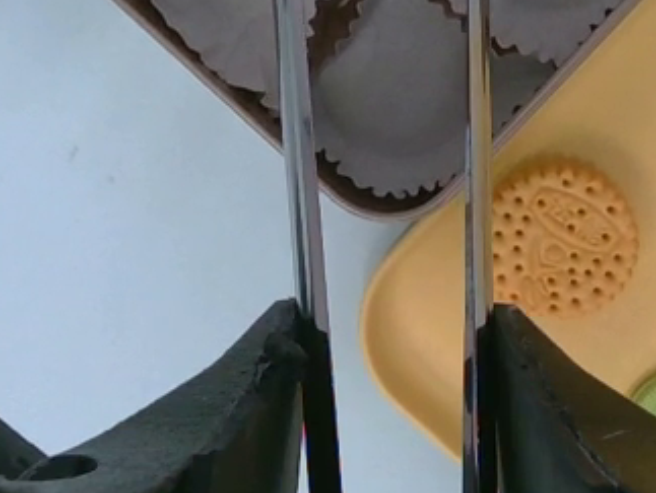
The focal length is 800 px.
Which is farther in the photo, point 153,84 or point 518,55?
point 153,84

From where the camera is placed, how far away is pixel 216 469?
0.075m

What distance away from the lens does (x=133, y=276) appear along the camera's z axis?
0.276m

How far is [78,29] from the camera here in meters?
0.261

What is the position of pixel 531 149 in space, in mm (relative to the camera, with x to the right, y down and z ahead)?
(62, -30, 237)

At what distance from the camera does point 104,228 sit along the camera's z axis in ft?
0.899

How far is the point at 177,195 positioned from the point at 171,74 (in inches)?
1.55

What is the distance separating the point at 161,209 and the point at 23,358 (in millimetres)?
76

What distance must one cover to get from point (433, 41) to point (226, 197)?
0.089m

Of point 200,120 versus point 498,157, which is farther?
point 200,120

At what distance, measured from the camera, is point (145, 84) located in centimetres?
26.0

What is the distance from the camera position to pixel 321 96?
22.4cm

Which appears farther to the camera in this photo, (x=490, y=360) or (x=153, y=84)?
(x=153, y=84)

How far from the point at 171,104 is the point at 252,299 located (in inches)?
2.71

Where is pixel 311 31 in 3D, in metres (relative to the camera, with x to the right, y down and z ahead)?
(-0.004, -0.058, 0.215)

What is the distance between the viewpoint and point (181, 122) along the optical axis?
261mm

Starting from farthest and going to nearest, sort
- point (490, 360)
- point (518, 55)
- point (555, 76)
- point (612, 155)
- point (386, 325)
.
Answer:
point (386, 325), point (612, 155), point (518, 55), point (555, 76), point (490, 360)

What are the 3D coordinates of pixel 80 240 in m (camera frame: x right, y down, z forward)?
(-0.083, -0.002, 0.277)

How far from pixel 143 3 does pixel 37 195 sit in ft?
0.302

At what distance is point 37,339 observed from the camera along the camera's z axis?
0.945ft

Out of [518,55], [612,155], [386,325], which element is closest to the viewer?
[518,55]

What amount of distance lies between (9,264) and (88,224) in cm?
3.3

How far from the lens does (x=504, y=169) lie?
238 millimetres
